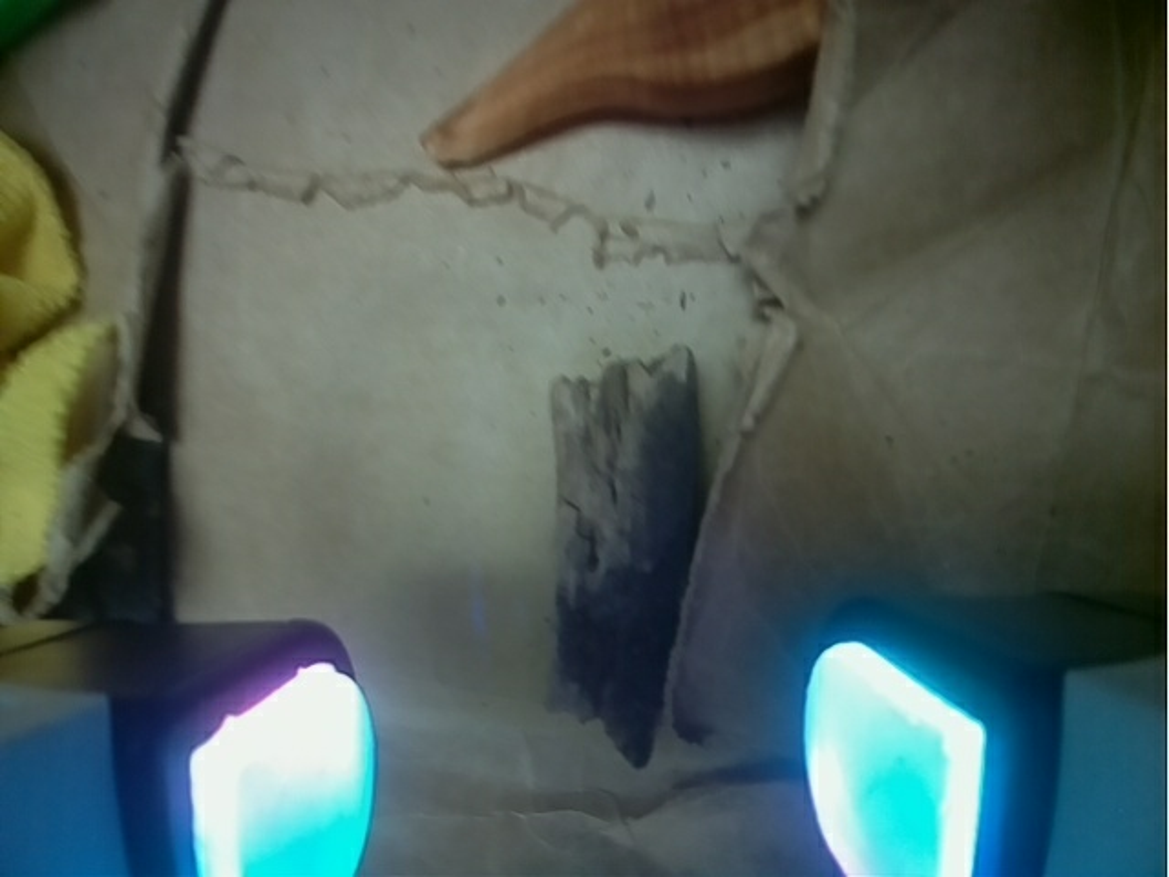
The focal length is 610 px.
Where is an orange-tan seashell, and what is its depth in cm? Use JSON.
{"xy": [620, 73], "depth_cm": 8.3}
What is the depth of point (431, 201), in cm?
10.1
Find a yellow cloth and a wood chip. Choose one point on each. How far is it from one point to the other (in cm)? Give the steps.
Yellow cloth: pixel (37, 366), depth ≈ 9.3 cm
Wood chip: pixel (627, 549), depth ≈ 10.0 cm
Difference across the image ≈ 10.2 cm
Depth difference = 10.0 - 9.3 = 0.7 cm
Total distance = √(difference across the image² + depth difference²) = √(10.2² + 0.7²) = 10.2 cm
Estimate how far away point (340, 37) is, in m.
0.10
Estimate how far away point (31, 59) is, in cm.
10.4
